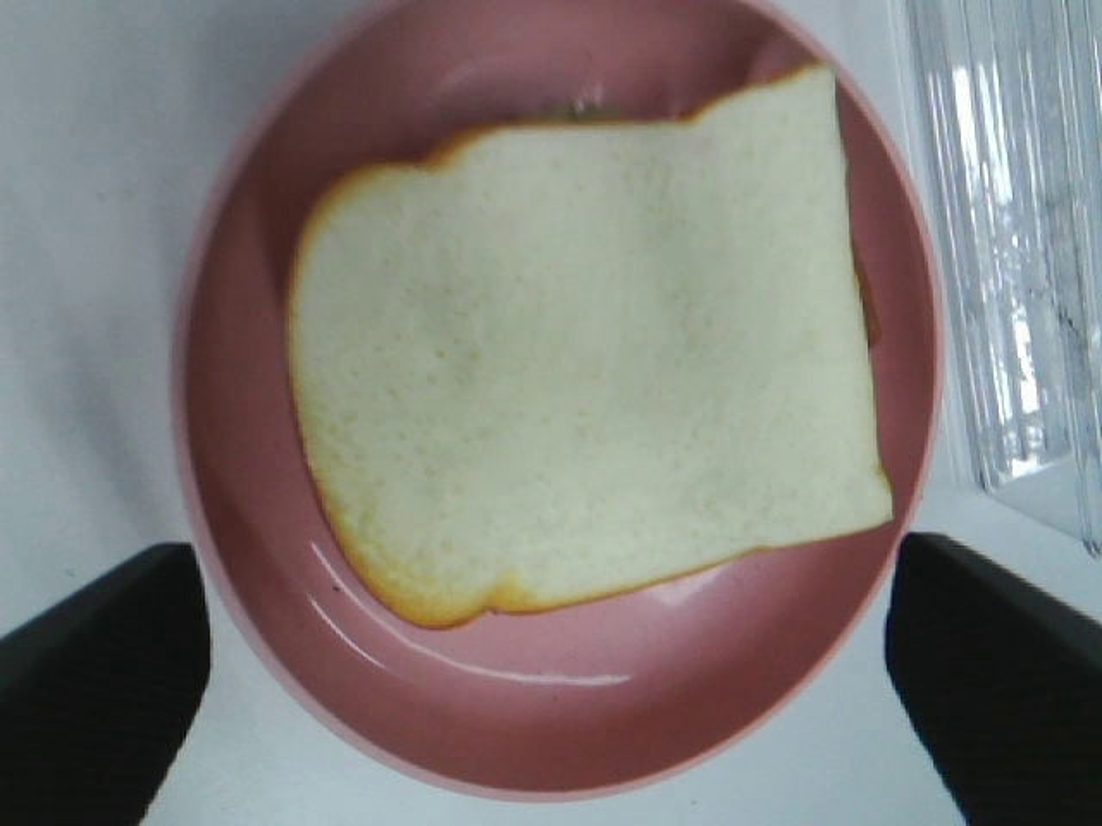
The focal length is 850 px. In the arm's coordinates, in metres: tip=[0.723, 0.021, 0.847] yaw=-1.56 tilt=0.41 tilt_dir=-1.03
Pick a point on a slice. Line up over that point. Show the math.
Slice: pixel (582, 377)
Going straight down, the gripper lands at: (418, 459)
Error right in the picture ≈ 0.038 m
Error up in the picture ≈ 0.019 m
Picture right, in the arm's axes = (cos(yaw), sin(yaw)) = (cos(-1.56), sin(-1.56)) = (0.011, -1.000)
Picture up, in the arm's axes = (-sin(yaw), cos(yaw)) = (1.000, 0.011)
Move = error right · picture right + error up · picture up = 0.038 · (0.011, -1.000) + 0.019 · (1.000, 0.011) = (0.019, -0.038) m
New position = tip + move = (0.723, 0.021) + (0.019, -0.038) = (0.742, -0.017) m
Distance to move = √(0.019² + (-0.038)²) = 0.042 m
Lined up before moving (within 0.02 m)? 0.042 ≥ 0.02, so no
